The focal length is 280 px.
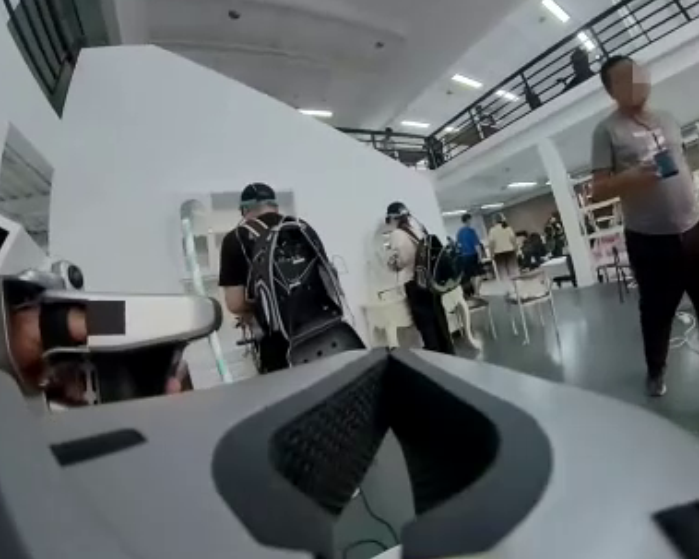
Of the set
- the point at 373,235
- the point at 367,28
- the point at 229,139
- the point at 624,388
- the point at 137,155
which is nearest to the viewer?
the point at 624,388

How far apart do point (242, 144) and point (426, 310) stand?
7.652 ft

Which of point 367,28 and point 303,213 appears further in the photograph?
point 367,28

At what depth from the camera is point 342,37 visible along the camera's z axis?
4912 mm

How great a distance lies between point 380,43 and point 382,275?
5959mm

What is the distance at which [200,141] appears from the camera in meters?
2.272

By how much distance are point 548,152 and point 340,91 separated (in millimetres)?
6120

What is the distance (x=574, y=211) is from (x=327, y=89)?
22.847ft

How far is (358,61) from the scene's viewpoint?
5744mm

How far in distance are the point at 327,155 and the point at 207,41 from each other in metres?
4.971

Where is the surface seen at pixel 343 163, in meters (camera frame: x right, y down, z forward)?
(-0.083, -1.283, 2.922)

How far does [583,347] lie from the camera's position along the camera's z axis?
6.445ft

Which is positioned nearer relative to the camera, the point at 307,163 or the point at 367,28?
the point at 307,163

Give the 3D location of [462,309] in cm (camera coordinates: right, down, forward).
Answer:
(121.3, 35.3, 292.2)

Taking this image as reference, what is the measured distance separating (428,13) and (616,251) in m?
6.080

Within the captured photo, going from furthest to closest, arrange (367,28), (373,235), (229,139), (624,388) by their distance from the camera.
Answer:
(367,28)
(373,235)
(229,139)
(624,388)

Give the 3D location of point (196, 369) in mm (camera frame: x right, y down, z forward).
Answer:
(-995, 611, 1763)

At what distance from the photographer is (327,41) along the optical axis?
4.974m

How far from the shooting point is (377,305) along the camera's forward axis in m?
2.622

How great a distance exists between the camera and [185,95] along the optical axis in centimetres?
221.6

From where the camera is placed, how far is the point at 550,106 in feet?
9.726

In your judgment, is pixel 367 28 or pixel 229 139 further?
pixel 367 28

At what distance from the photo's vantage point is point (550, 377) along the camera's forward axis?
5.930 ft
